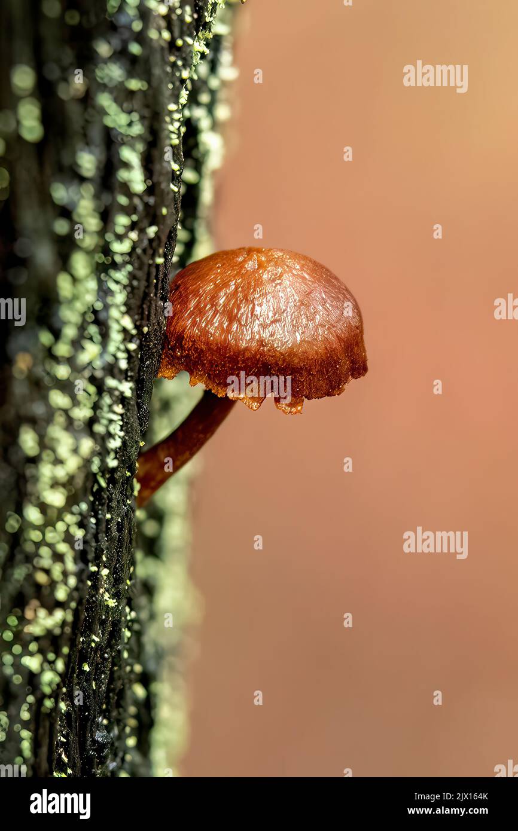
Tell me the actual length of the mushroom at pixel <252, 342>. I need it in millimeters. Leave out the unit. 18
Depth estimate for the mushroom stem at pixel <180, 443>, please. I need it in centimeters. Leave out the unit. 6.1
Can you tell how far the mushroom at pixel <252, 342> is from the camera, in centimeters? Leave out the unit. 5.0
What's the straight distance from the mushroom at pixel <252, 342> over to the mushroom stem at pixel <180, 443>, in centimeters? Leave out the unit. 1.4
